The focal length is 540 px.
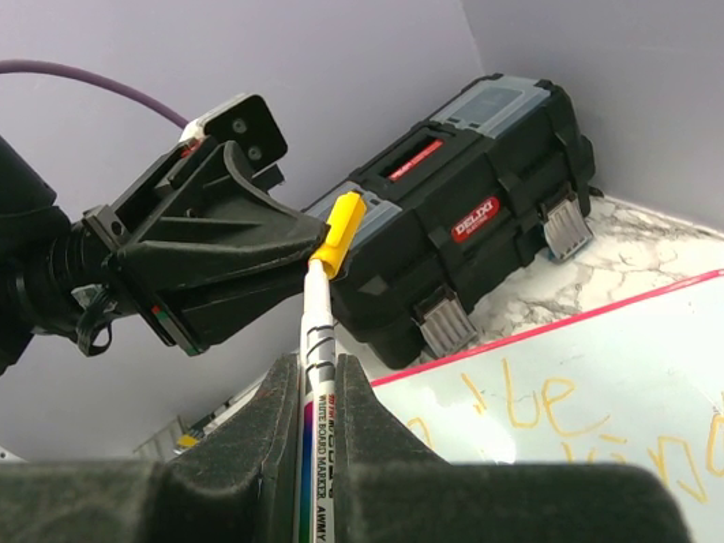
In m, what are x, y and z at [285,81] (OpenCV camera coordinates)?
(-0.107, -0.264, 0.752)

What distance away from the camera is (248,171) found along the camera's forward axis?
0.28m

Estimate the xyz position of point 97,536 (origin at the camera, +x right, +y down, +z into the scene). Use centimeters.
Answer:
(-1.6, 1.6, 3.1)

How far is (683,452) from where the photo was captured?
41.4 cm

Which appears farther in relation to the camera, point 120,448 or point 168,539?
point 120,448

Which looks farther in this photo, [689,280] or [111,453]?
[111,453]

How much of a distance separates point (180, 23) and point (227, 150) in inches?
19.55

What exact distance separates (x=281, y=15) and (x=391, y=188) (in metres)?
0.28

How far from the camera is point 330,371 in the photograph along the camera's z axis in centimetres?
12.4

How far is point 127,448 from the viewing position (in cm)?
85.9

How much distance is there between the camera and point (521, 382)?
46.9 centimetres

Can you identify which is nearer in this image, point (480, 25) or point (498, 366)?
point (498, 366)

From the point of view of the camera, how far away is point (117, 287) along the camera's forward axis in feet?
0.73

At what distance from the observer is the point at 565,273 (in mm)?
753

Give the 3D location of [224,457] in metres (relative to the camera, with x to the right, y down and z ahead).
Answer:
(-0.020, 0.027, 0.076)

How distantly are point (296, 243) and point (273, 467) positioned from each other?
128 mm

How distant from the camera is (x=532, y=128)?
70.0 cm

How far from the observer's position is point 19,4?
592mm

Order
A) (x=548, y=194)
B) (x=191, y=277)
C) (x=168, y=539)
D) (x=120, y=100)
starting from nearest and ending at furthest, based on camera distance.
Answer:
1. (x=168, y=539)
2. (x=191, y=277)
3. (x=120, y=100)
4. (x=548, y=194)

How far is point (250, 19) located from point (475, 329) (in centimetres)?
50.7

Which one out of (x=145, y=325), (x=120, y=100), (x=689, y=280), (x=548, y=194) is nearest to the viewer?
(x=689, y=280)

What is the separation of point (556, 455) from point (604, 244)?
1.346 feet

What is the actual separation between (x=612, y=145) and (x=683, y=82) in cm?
15.8
